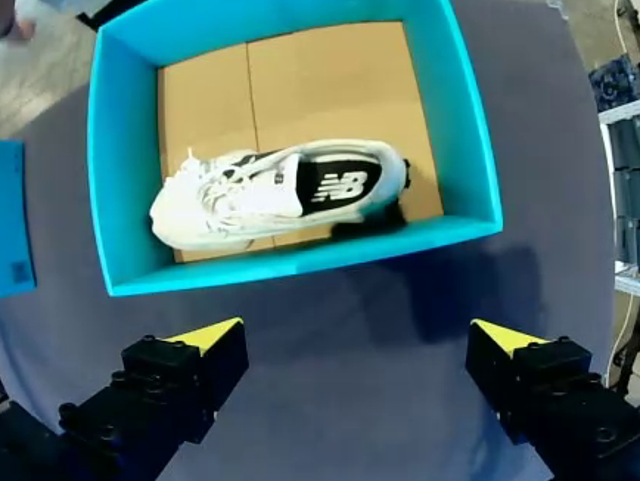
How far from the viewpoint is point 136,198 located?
0.319 m

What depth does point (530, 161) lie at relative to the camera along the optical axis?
13.39 inches

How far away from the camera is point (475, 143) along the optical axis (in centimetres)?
22.9

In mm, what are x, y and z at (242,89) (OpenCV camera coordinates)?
(-105, -190, 357)

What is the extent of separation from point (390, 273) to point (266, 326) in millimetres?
174

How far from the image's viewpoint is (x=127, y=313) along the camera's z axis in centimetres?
41.4

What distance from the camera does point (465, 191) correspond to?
0.274 metres

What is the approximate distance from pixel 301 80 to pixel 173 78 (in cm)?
18.9

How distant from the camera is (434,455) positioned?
402mm

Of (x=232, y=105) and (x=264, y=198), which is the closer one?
(x=264, y=198)

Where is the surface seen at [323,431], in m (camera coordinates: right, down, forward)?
(-0.003, 0.291, 0.409)

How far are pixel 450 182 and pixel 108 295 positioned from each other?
523 mm

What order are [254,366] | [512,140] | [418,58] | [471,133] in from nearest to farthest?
[471,133]
[418,58]
[512,140]
[254,366]

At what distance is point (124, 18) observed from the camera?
22.7 cm

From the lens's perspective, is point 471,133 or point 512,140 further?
point 512,140

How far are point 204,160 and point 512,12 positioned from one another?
0.508 m

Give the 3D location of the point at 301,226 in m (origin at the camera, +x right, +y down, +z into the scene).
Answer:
(-0.017, -0.012, 0.278)

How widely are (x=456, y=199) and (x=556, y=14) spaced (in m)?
0.416

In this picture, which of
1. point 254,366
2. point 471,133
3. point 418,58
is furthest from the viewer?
point 254,366

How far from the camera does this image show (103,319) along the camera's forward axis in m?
0.422

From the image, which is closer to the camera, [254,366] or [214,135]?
[214,135]

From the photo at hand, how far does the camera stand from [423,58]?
0.291 m

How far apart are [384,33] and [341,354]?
1.402ft
